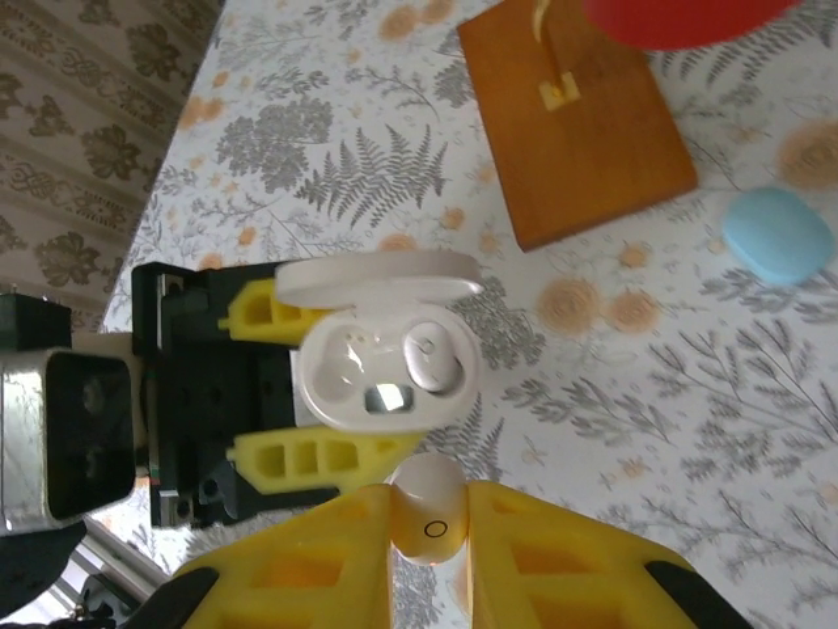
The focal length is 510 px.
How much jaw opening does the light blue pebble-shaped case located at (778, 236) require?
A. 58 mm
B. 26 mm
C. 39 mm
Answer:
A
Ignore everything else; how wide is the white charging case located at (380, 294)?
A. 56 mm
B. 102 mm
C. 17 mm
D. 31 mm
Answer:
A
